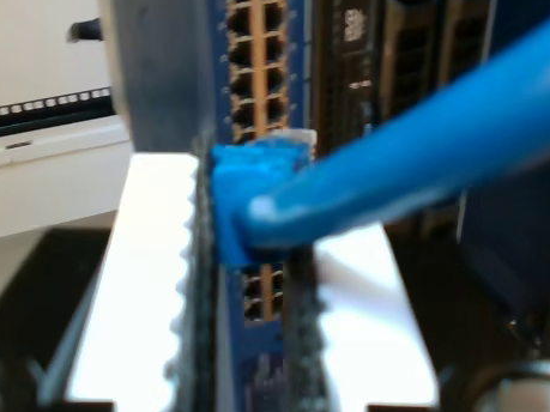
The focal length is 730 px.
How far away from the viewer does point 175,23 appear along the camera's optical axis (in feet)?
1.13

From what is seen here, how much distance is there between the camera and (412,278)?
0.288 feet

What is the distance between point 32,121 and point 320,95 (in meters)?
0.70

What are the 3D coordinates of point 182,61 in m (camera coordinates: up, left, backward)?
(0.069, 0.044, -0.346)

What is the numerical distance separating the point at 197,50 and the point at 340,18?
2.50 inches

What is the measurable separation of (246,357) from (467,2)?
216mm

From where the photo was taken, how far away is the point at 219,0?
0.963 feet

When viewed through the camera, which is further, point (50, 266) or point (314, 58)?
point (314, 58)

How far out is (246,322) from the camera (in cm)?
39.0

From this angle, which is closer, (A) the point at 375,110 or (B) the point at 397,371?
(B) the point at 397,371

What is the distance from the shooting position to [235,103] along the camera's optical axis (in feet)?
1.06

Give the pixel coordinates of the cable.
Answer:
(479, 111)

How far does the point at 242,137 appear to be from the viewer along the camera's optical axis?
33.4 cm

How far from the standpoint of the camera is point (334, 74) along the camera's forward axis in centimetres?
32.7

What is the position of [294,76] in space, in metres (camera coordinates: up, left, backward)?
(0.058, -0.009, -0.328)

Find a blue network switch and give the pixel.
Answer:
(254, 38)

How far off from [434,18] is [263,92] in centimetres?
8.4

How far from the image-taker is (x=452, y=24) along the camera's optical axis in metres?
0.34
